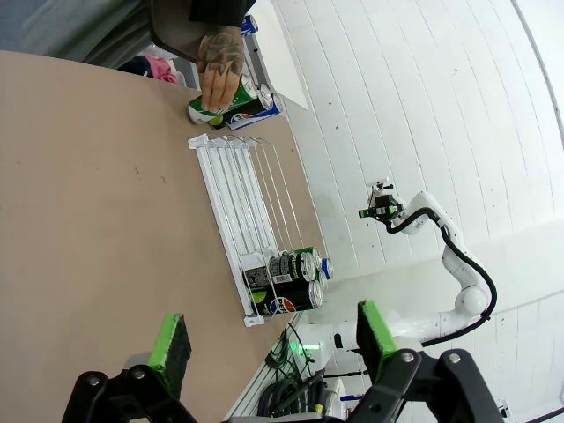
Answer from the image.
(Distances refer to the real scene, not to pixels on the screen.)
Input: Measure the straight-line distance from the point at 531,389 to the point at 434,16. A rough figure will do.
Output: about 223 centimeters
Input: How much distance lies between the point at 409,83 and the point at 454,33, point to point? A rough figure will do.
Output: about 38 centimeters
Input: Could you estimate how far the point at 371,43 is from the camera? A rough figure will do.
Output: about 136 centimeters
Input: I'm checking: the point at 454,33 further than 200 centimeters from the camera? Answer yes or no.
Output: no
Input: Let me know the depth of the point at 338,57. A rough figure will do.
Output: about 142 centimeters
